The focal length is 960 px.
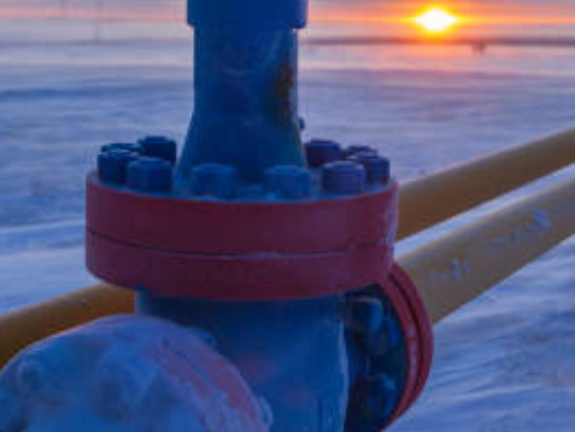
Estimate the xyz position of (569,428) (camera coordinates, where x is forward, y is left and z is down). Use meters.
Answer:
(3.66, -1.09, 0.82)

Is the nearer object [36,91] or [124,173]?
[124,173]

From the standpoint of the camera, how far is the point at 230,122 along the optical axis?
1.10m

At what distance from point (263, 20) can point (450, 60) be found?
28643 mm

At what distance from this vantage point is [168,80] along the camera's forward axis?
740 inches

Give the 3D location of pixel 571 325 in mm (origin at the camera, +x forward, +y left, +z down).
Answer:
(4825, -1448, 555)

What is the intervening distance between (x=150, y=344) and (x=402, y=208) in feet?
3.95

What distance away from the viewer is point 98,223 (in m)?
1.06

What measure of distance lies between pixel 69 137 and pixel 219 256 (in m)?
10.4

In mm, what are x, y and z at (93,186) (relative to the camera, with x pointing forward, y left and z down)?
(1067, 211, -33)

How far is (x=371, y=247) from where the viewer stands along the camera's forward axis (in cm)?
103

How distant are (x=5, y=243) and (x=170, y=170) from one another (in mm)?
5556

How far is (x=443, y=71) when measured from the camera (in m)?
24.1

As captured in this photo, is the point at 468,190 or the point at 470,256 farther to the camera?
the point at 468,190

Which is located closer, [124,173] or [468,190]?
[124,173]

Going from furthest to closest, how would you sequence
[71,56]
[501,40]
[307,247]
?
[501,40] > [71,56] > [307,247]

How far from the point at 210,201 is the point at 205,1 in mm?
255

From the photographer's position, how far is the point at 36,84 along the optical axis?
17.2 m

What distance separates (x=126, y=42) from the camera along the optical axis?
3551 centimetres

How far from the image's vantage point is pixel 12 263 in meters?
5.79

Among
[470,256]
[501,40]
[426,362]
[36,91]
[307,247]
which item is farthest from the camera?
[501,40]

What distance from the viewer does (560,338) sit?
463 centimetres

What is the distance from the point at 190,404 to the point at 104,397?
67mm
